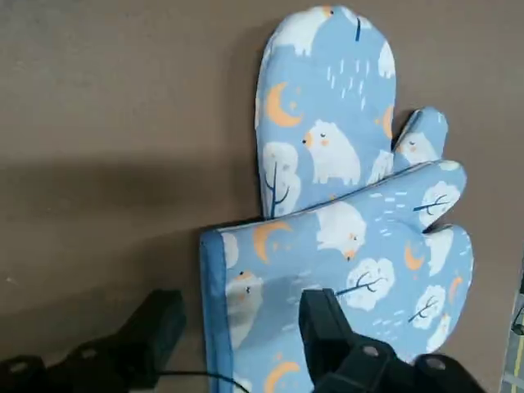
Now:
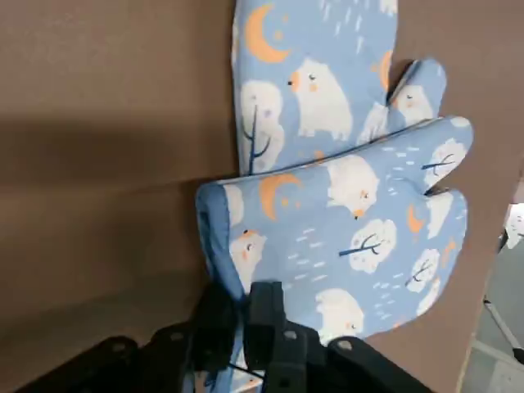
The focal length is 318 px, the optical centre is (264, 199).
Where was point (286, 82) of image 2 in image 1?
[301, 141]
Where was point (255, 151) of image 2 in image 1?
[276, 199]
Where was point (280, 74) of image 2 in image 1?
[295, 135]
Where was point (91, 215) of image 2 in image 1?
[140, 257]
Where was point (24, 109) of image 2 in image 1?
[94, 174]
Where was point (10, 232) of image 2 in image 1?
[78, 272]
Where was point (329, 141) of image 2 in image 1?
[341, 186]
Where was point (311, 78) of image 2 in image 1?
[322, 135]
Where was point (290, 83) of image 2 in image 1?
[304, 141]
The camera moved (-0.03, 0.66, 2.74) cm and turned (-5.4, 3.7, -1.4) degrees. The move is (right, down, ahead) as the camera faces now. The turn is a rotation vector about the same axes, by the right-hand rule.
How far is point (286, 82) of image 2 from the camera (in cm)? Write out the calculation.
In image 1: (301, 141)
Lens distortion: small
Without the rotation = (301, 141) rotated by (5.4, -3.7, 1.4) degrees = (283, 111)
Shift in y = 111 − 82 = 29 px
Pixels from centre = 111 − 199 = -88 px
Depth = (focal length × move down − pixels from centre × move ahead) / shift = (318 × 0.66 − (-88) × 2.74) / 29 = (209.88 − (-241.12)) / 29 = 451 / 29 = 15.6 cm
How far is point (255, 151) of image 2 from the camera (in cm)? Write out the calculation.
In image 1: (276, 199)
Lens distortion: small
Without the rotation = (276, 199) rotated by (5.4, -3.7, 1.4) degrees = (256, 169)
Shift in y = 169 − 151 = 18 px
Pixels from centre = 169 − 199 = -30 px
Depth = (focal length × move down − pixels from centre × move ahead) / shift = (318 × 0.66 − (-30) × 2.74) / 18 = (209.88 − (-82.2)) / 18 = 292.08 / 18 = 16.2 cm
